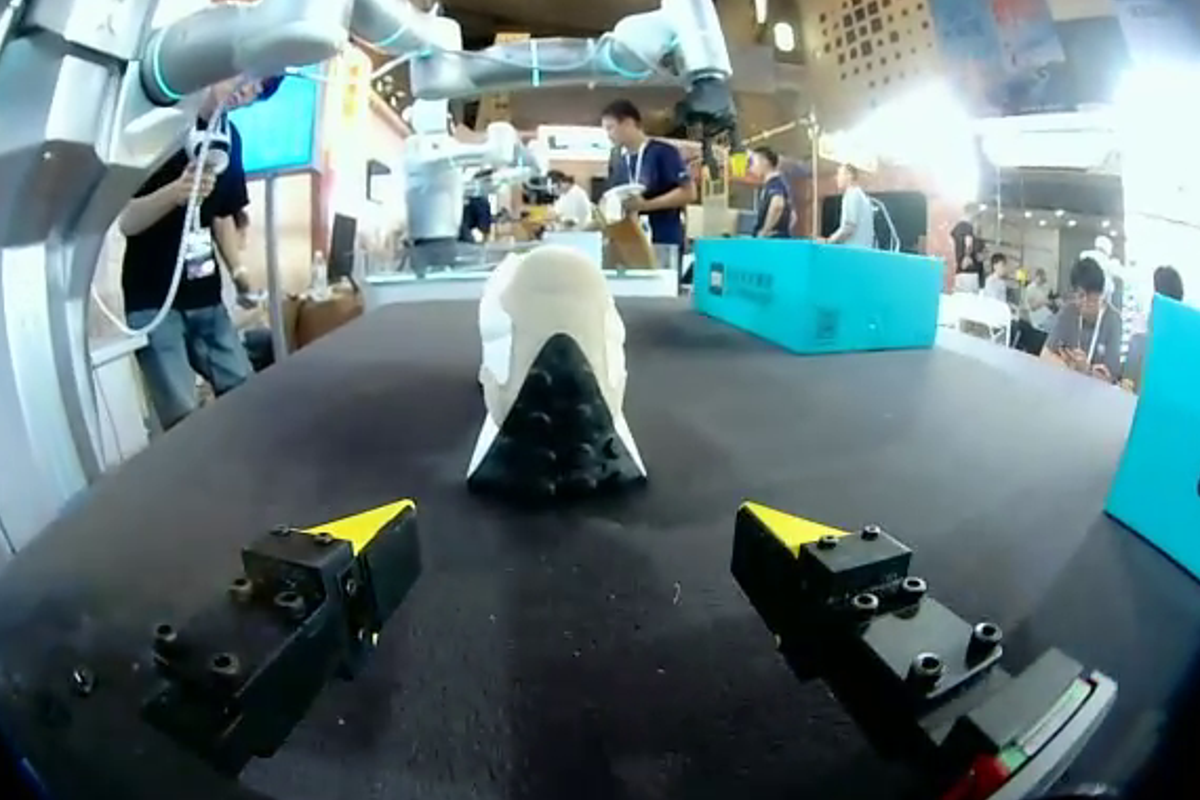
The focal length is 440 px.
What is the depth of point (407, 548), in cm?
11.6
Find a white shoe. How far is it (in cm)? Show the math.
Pixel: (554, 441)
Edges: (556, 247), (556, 495)
Apparent size = 495 - 247 = 248 px
Real size ≈ 11.7 cm
Depth = focal length · real size / apparent size = 440 · 11.7 / 248 = 20.8 cm
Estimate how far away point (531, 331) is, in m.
0.20
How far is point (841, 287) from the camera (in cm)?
48.6
